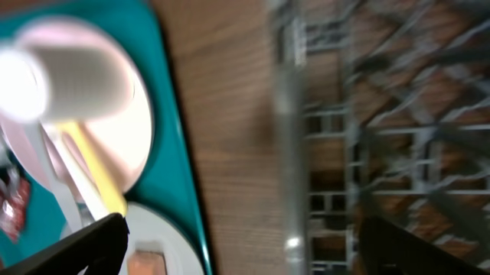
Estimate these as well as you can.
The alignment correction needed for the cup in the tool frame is 130mm to the left and 32mm up.
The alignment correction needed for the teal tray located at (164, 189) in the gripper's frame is 86mm to the left and 94mm down.
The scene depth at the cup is 180mm.
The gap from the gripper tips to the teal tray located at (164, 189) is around 196mm.
